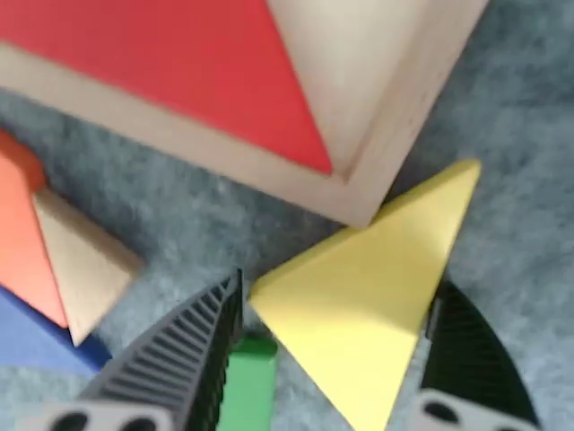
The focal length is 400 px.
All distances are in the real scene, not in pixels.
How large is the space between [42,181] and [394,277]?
0.099 m

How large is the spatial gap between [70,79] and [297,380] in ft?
0.373

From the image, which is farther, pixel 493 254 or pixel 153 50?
pixel 493 254

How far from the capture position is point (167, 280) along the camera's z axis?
126 mm

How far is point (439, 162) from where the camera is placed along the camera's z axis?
0.341 feet

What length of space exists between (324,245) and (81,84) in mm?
70

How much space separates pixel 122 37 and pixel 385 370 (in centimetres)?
11.1

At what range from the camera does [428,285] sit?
107 mm

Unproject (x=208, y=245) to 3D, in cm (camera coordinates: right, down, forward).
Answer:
(-2.3, 0.9, 12.0)

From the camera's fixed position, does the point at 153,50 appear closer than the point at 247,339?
Yes

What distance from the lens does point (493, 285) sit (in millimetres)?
119

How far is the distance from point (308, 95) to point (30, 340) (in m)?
0.114

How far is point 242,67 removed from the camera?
89 mm

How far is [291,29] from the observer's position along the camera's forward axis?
3.54 inches

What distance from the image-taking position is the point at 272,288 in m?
0.112

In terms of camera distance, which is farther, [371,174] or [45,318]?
[45,318]

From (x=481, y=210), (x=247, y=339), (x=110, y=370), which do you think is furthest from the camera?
(x=247, y=339)

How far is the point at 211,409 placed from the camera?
85 millimetres

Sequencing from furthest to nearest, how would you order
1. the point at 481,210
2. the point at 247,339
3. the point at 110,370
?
the point at 247,339
the point at 481,210
the point at 110,370

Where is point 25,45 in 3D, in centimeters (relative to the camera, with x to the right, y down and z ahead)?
(-5.8, -3.8, 9.0)

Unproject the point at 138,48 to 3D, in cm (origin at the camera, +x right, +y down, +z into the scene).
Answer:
(-3.2, -3.6, 8.9)

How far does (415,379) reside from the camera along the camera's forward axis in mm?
137

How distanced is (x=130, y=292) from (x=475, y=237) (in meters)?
0.105
